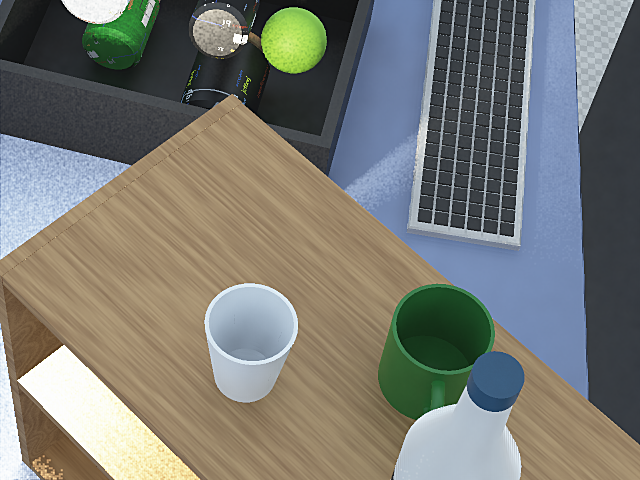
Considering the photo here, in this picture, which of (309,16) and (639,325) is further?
(639,325)

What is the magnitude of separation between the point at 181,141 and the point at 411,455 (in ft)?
1.48

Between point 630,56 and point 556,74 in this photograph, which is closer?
point 556,74

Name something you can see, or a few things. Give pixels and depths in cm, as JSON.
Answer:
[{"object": "mug", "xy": [436, 342], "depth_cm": 118.7}]

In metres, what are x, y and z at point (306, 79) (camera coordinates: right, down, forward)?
(-0.016, -0.195, 1.802)

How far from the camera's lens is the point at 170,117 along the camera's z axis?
63.75 inches

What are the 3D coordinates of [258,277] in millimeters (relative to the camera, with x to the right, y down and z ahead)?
(-50, 31, 1208)

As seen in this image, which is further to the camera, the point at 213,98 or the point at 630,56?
the point at 630,56

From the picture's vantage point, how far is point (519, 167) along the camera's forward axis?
5.734ft

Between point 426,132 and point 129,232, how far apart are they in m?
0.62

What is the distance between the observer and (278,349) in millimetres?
1139

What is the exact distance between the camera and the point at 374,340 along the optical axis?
46.74 inches

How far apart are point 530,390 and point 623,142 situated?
1.03 m

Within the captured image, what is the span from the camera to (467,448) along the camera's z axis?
0.88m

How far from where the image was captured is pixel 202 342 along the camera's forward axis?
1171mm

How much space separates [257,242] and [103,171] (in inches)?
20.49

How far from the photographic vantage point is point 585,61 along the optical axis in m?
2.92

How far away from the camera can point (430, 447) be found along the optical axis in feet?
2.96
